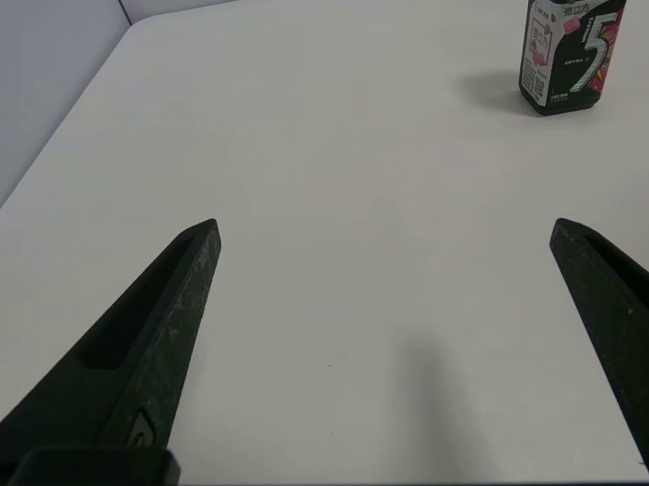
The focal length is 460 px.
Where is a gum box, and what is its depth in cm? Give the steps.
Position in the image: (568, 50)
Opposite edges: (523, 43), (611, 54)
Size in pixels = sqrt((611 - 523)^2 + (54 - 43)^2) = 89 px
Actual size ≈ 5.1 cm
Distance = focal length * actual size / size in pixels = 460 * 5.1 / 89 = 26.4 cm
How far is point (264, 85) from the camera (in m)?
0.386
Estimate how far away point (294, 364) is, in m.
0.195
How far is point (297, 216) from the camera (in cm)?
26.1
